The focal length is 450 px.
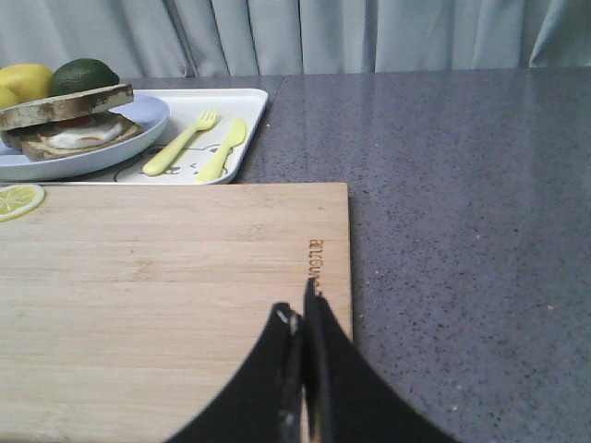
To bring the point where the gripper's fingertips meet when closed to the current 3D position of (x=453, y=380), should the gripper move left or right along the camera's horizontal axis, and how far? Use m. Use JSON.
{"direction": "right", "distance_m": 0.085}

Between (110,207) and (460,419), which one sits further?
(110,207)

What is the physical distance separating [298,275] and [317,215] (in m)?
0.07

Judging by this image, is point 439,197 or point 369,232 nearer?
point 369,232

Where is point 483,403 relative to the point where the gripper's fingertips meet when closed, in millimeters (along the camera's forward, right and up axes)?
(120, 95, -67)

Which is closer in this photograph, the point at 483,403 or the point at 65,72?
the point at 483,403

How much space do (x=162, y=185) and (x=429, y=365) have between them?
0.28 metres

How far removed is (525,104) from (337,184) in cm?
31.8

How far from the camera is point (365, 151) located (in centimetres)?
48.6

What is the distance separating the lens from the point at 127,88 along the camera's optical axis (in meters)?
0.49

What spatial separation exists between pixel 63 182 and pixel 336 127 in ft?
0.98

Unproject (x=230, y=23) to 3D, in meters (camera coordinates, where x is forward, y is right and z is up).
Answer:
(0.698, -0.095, 0.286)

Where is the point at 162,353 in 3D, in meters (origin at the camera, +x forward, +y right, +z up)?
(0.255, -0.073, -0.080)

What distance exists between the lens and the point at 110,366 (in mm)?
251

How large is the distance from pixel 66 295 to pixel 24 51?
641mm

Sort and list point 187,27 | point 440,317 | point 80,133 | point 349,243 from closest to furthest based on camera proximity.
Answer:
point 440,317, point 349,243, point 80,133, point 187,27

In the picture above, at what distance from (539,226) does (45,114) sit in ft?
1.48

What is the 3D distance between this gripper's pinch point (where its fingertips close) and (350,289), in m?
0.18

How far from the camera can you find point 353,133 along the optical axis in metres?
0.53

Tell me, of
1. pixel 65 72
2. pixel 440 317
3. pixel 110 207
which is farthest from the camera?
pixel 65 72

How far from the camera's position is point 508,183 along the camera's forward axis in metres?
0.42

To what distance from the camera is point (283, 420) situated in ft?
0.22

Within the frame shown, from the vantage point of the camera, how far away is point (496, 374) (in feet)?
0.82

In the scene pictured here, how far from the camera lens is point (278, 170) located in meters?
0.46

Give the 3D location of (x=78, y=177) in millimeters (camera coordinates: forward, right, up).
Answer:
(466, -217, 34)

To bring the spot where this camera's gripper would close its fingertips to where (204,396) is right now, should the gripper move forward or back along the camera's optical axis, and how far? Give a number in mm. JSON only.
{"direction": "forward", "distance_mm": 115}

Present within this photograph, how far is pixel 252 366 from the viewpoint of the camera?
0.08 m
